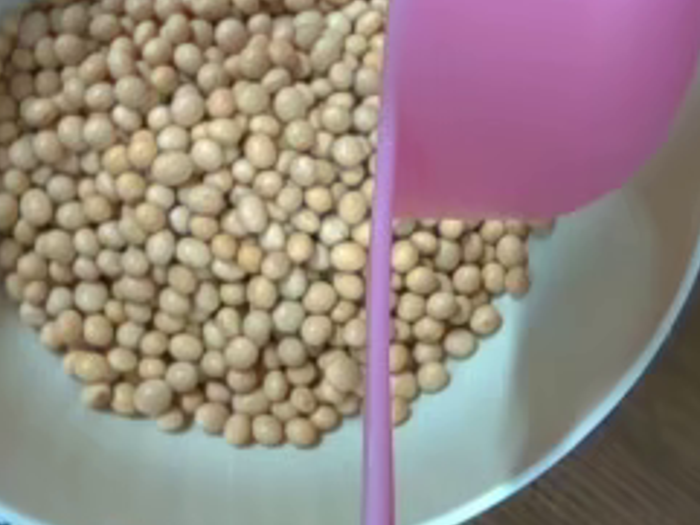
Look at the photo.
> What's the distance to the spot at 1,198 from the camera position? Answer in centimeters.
20.8
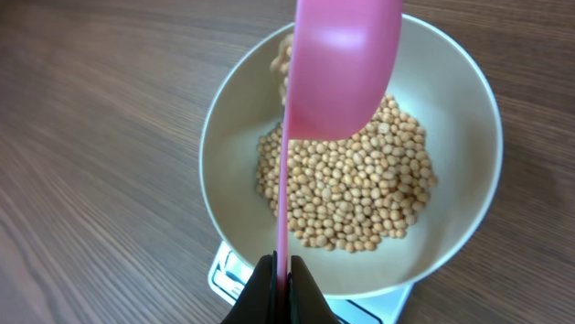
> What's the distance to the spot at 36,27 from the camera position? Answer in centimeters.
52.0
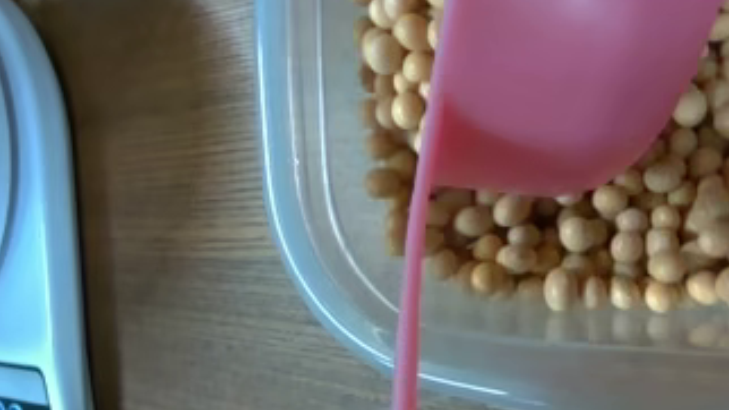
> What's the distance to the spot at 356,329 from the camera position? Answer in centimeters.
12.8
